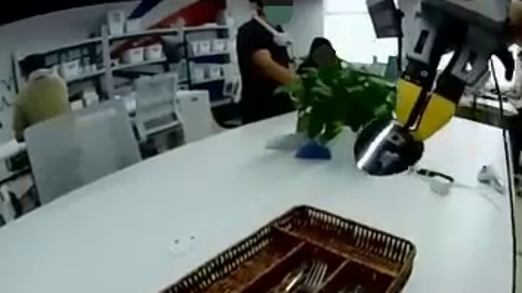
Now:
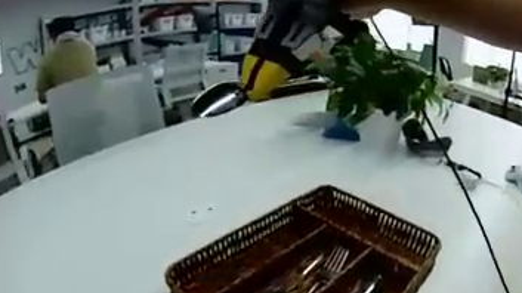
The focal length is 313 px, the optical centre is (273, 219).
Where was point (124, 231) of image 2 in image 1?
[111, 264]
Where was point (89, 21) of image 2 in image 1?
[60, 56]
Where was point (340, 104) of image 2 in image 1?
[310, 124]
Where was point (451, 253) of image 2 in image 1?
[428, 256]
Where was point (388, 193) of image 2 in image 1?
[361, 206]
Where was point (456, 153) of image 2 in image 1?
[426, 160]
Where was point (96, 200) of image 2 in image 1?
[81, 236]
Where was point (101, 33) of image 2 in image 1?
[72, 68]
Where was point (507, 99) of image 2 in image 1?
[476, 101]
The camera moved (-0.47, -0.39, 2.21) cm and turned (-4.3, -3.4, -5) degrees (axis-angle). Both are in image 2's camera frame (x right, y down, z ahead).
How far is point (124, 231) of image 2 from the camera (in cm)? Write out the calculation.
Match in image 1: (111, 264)
Lens distortion: too large to triangulate
Estimated depth ≈ 55.4 cm
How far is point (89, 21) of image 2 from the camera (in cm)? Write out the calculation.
Match in image 1: (60, 56)
Lens distortion: too large to triangulate
Estimated depth ≈ 352.8 cm
